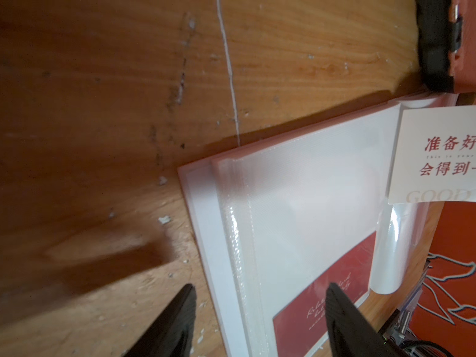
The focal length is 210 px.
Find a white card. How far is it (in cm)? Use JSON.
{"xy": [462, 147], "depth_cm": 18.4}
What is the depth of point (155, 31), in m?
0.074
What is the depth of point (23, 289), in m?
0.072
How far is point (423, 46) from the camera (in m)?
0.190
